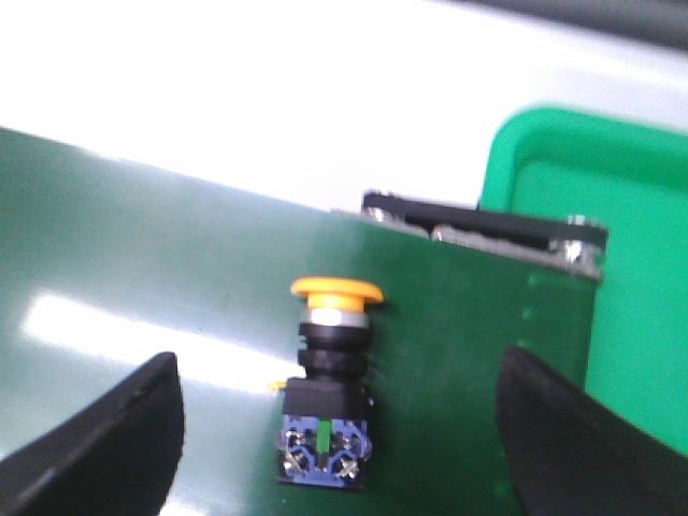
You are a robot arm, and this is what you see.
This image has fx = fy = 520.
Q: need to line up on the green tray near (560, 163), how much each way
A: Right 131 mm, up 6 mm.
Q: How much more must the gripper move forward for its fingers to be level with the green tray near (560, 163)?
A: 216 mm.
